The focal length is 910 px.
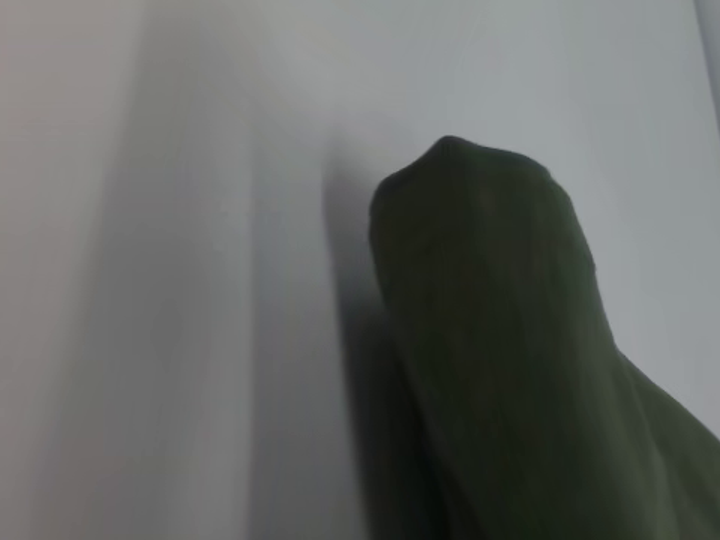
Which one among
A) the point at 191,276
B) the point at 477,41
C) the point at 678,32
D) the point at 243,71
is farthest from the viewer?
the point at 678,32

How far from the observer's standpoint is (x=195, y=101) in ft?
0.729

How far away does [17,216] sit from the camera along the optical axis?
6.70 inches

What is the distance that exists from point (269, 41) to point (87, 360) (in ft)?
0.388

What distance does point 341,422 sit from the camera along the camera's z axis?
0.237m

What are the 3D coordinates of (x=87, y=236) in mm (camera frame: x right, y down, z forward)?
(-54, -7, 183)

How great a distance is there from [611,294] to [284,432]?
286 mm

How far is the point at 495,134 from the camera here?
1.262ft

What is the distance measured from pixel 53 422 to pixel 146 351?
2.7 centimetres

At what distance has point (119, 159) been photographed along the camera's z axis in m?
0.196

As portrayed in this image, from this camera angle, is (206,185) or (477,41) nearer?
(206,185)

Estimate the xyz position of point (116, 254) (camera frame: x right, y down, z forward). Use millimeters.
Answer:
(-50, -3, 188)

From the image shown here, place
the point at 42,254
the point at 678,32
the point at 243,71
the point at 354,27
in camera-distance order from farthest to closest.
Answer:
1. the point at 678,32
2. the point at 354,27
3. the point at 243,71
4. the point at 42,254

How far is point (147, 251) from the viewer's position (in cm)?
19.6

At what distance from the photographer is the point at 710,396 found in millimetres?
581

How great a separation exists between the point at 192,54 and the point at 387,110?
9.6cm

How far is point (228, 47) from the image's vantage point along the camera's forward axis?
0.786 ft

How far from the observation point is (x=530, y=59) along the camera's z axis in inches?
17.58

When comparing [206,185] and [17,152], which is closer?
[17,152]

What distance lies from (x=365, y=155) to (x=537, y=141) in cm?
16.5

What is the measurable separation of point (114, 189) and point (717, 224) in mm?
660

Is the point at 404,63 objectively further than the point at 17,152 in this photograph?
Yes

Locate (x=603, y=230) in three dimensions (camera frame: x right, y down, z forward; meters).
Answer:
(0.129, -0.021, 0.480)
